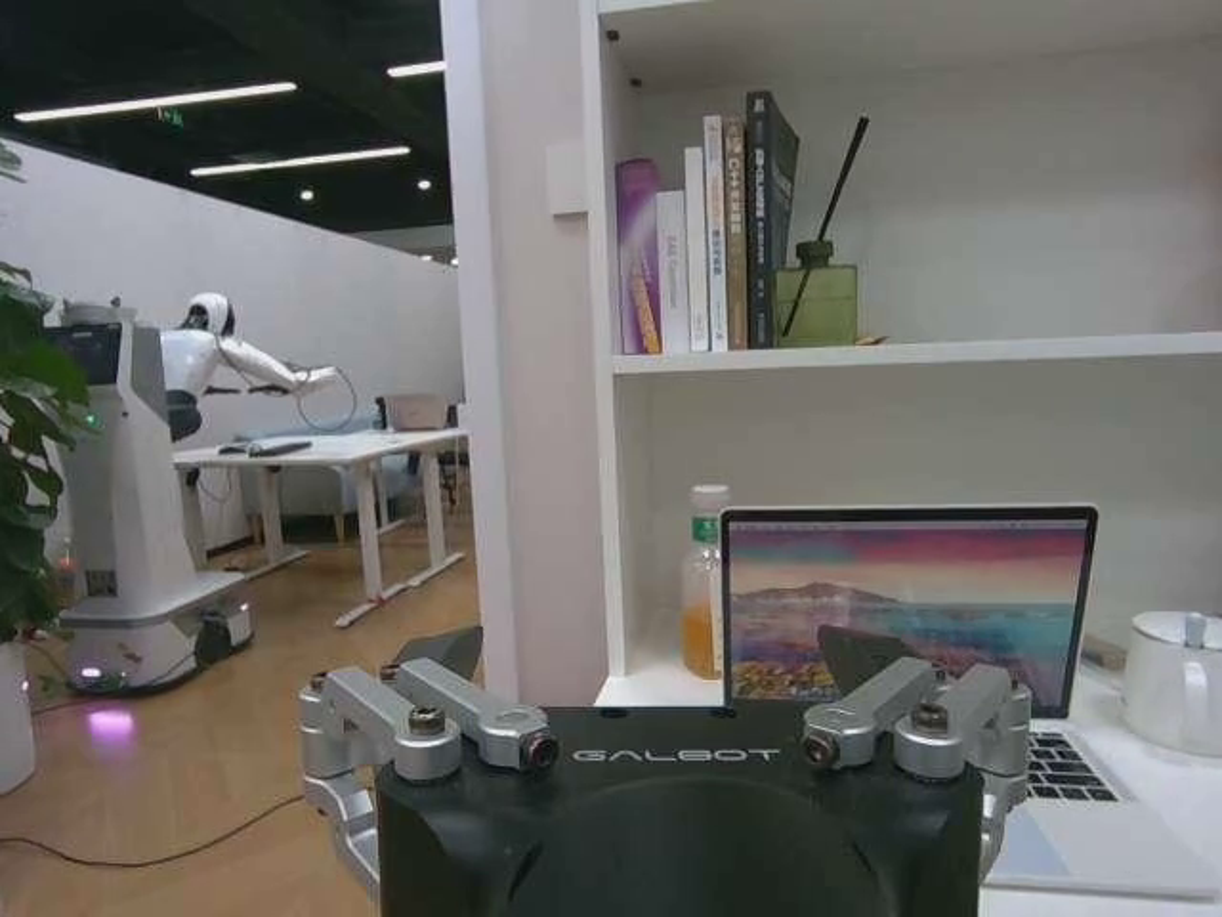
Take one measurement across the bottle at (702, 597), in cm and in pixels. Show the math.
Actual size ≈ 20.3 cm
Opposite edges: (699, 674), (707, 485)
Apparent size = √((707 - 699)² + (674 - 485)²) = 189 px
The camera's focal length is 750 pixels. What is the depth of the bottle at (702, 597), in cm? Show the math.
Depth = focal length · actual size / apparent size = 750 · 20.3 / 189 = 80.6 cm
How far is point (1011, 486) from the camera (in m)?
0.93
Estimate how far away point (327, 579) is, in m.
3.84
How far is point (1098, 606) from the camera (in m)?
0.93
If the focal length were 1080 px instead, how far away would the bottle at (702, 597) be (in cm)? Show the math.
Depth = focal length · actual size / apparent size = 1080 · 20.3 / 189 = 116.0 cm
